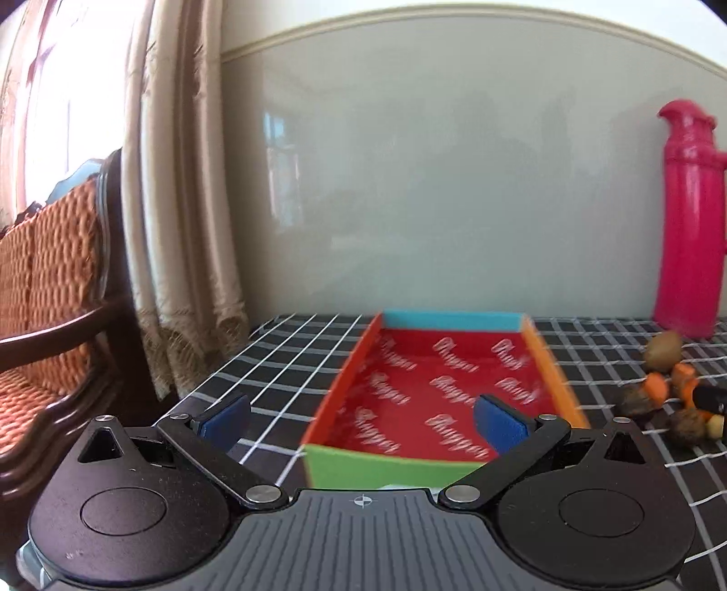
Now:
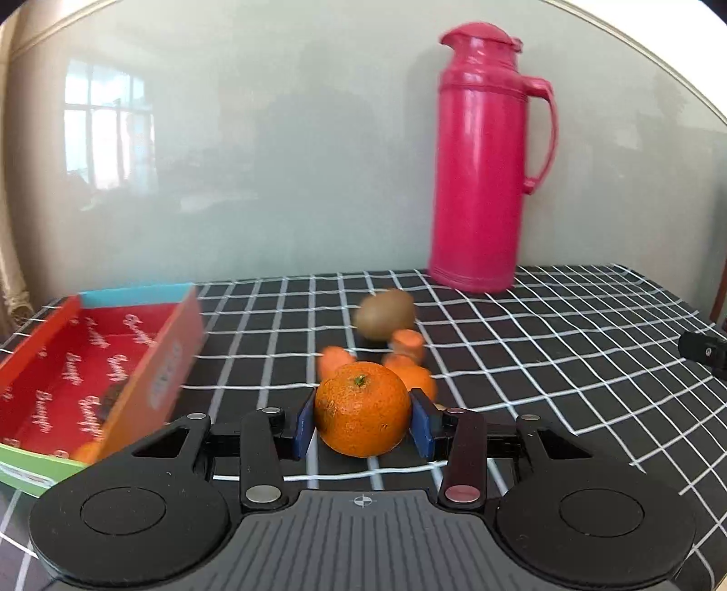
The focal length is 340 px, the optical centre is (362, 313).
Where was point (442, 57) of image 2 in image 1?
[653, 128]
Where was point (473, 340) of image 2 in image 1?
[711, 373]
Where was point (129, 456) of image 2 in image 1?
on the gripper
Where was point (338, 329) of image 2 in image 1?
[624, 364]
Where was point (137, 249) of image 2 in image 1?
[393, 279]
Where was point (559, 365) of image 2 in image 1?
out of view
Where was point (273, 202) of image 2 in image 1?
[536, 249]
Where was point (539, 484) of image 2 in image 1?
on the gripper
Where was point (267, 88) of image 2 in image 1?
[529, 143]
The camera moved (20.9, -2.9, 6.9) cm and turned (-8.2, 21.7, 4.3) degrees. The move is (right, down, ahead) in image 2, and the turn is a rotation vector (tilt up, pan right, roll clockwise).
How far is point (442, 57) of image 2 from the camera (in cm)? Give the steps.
Same point in image 1: (653, 128)
Lens distortion: too large to triangulate
Depth by eye ≈ 40.5 cm
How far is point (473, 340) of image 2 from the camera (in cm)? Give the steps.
Same point in image 1: (711, 373)
Lens distortion: too large to triangulate
Depth by eye ≈ 33.9 cm
